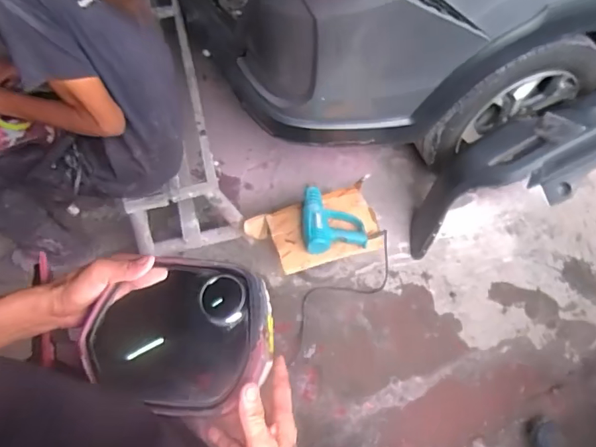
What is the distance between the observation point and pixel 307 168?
1.763 metres

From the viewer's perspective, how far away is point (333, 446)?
4.307 feet

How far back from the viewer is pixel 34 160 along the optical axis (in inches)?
48.06

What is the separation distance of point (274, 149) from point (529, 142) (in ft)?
3.237

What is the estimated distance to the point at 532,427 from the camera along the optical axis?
1328 millimetres

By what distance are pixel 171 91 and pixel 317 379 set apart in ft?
2.975

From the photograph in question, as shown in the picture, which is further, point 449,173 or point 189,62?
point 189,62

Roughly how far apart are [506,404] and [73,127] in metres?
1.374

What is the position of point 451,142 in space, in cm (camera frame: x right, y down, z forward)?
(47.7, -25.0, 142.6)

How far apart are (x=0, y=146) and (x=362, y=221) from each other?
96.4cm

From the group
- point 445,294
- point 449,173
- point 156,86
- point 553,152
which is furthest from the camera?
point 445,294

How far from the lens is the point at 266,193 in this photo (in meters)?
1.735

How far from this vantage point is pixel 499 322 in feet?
4.869

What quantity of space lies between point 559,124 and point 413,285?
658mm

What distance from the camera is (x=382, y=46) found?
1.238 m

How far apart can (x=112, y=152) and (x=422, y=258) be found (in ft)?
3.309

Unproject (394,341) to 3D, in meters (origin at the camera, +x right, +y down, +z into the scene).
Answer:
(0.310, 0.376, 1.476)

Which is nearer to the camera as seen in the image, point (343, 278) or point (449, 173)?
point (449, 173)

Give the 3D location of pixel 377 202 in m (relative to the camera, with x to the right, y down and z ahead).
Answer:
(0.288, -0.075, 1.667)

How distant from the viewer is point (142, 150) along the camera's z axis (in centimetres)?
119.0

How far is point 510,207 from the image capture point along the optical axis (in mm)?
1684

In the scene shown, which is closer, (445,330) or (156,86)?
(156,86)

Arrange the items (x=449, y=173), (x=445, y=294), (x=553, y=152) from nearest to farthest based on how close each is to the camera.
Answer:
(x=553, y=152)
(x=449, y=173)
(x=445, y=294)
